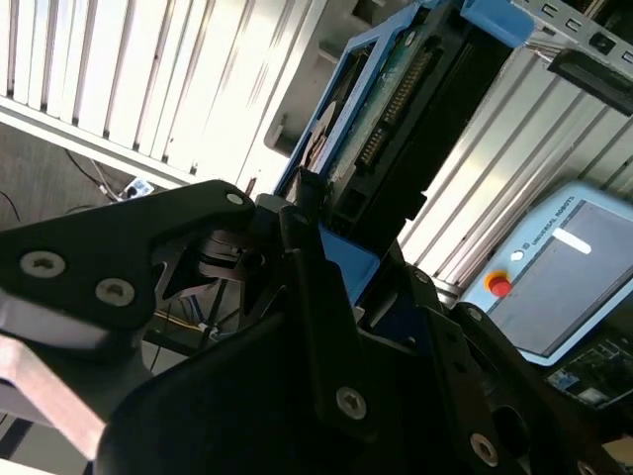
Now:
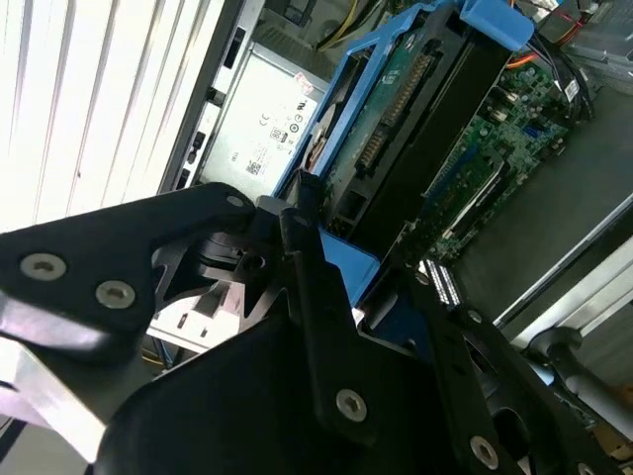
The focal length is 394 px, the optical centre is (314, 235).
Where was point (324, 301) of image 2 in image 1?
on the gripper
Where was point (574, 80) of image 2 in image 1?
out of view
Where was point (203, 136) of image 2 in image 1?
out of view
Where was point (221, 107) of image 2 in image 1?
out of view
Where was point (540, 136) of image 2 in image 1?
out of view
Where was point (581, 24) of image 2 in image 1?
out of view
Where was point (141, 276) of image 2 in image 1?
on the gripper
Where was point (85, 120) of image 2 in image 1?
out of view
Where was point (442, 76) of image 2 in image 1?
moved
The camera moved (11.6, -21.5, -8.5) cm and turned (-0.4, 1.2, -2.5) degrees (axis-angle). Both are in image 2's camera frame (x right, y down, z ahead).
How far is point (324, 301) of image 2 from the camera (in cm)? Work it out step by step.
In image 1: it moves with the camera, so can't triangulate
Depth ≈ 8.4 cm
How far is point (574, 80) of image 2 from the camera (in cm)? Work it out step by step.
In image 1: out of view, so can't triangulate
Depth ≈ 34.1 cm
